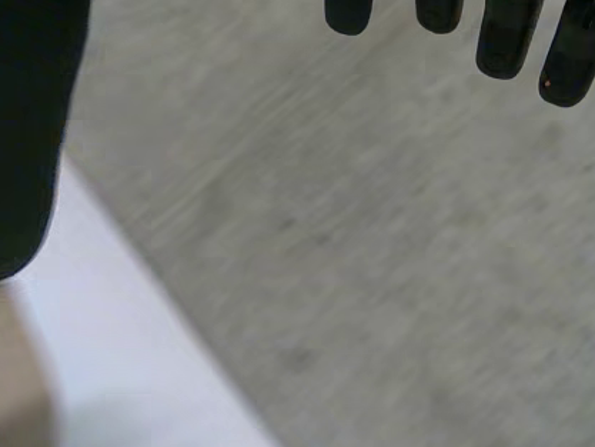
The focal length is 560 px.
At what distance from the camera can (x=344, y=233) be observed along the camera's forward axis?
56.2 cm

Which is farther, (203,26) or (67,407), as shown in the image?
(203,26)

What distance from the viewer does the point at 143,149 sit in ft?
2.068

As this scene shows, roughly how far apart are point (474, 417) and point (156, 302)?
33.3 cm

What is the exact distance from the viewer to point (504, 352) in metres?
0.512

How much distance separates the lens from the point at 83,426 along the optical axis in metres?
0.410

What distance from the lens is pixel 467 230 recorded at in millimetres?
531

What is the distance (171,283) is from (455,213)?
30.4 centimetres

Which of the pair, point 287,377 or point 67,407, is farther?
point 287,377

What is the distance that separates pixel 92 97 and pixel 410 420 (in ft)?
1.611

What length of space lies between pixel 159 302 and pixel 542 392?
38.4 centimetres

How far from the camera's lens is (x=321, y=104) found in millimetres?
581

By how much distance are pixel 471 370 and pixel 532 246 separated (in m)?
0.130

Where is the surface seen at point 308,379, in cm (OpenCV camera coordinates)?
(1.2, 15.5, 55.9)

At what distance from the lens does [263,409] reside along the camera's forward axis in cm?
56.8

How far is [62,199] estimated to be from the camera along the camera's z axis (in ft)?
1.926

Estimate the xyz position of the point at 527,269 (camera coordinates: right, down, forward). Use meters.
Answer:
(0.215, 0.043, 0.513)

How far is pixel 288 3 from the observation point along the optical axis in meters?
0.601

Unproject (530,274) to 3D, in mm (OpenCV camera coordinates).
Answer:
(217, 48, 512)

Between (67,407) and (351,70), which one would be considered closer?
(67,407)

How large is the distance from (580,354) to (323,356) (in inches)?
9.44
